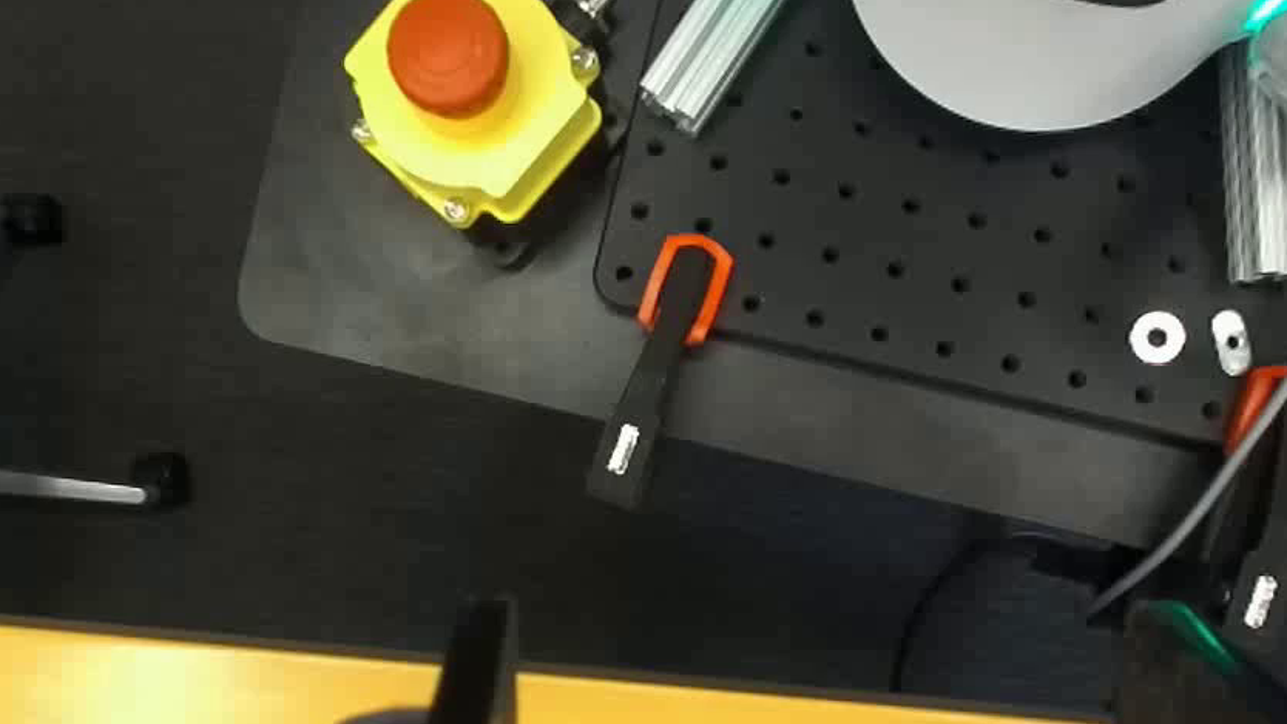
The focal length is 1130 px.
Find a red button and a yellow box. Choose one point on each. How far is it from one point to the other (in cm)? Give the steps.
Red button: at (449, 54), depth ≈ 35.2 cm
Yellow box: at (519, 107), depth ≈ 37.9 cm
Offset across the image ≈ 2.1 cm
Depth offset = 37.9 - 35.2 = 2.7 cm
Total distance = √(offset across the image² + depth offset²) = √(2.1² + 2.7²) = 3.4 cm
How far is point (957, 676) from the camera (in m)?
1.398
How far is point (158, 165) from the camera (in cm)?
151.7
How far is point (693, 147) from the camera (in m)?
0.439
